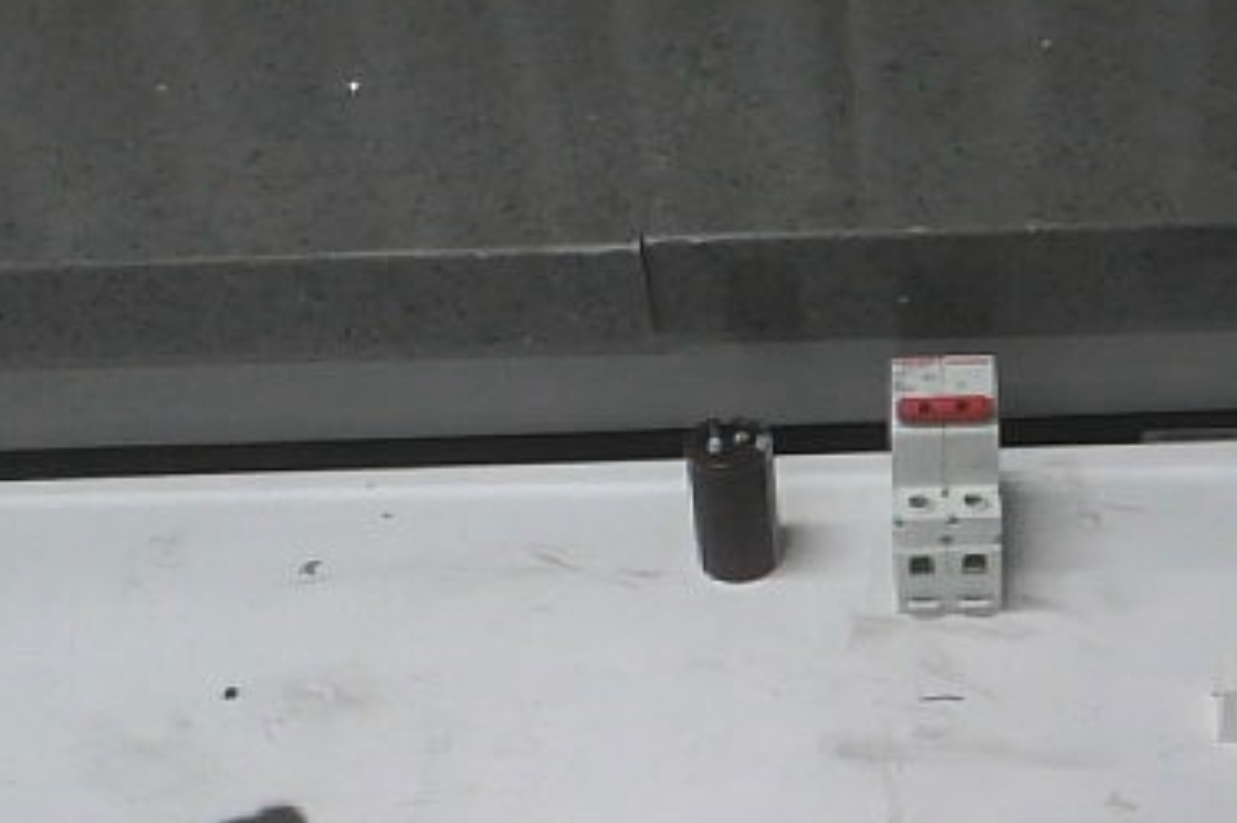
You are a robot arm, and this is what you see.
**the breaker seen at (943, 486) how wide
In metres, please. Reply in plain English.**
Width-wise, the breaker seen at (943, 486) comes in at 0.034 metres.

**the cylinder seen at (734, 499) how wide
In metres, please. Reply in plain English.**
Width-wise, the cylinder seen at (734, 499) comes in at 0.028 metres.

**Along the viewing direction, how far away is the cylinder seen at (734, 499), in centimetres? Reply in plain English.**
The range from the camera to the cylinder seen at (734, 499) is 54.7 centimetres.

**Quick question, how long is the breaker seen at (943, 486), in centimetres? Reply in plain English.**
The object referred to as the breaker seen at (943, 486) is roughly 8.4 centimetres long.

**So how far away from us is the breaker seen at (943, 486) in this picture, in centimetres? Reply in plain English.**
The breaker seen at (943, 486) has a depth from the camera of 52.8 centimetres.

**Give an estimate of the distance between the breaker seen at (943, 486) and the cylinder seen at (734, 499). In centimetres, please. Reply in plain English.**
The cylinder seen at (734, 499) lies at a distance from the breaker seen at (943, 486) of about 7.1 centimetres.

